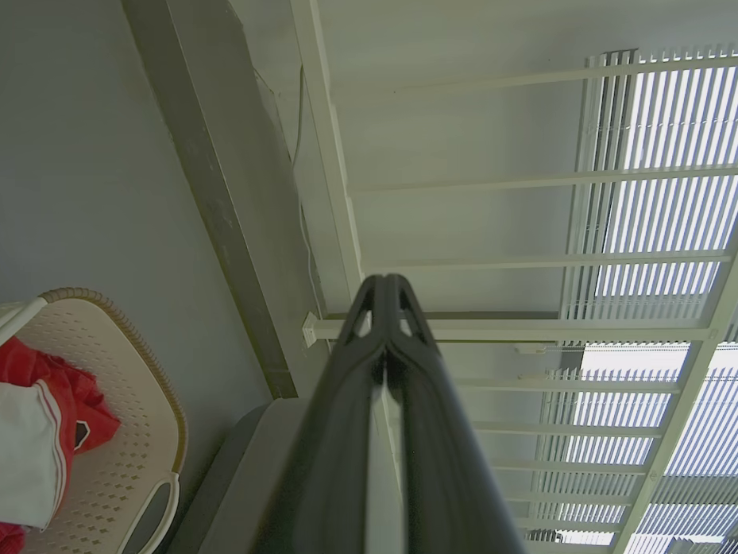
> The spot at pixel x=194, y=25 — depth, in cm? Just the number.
60.9
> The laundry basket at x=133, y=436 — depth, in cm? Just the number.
48.8
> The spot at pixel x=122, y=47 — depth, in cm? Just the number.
55.6
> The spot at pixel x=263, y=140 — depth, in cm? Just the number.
84.9
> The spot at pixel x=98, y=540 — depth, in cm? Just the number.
40.9
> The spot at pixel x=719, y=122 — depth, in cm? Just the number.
72.7
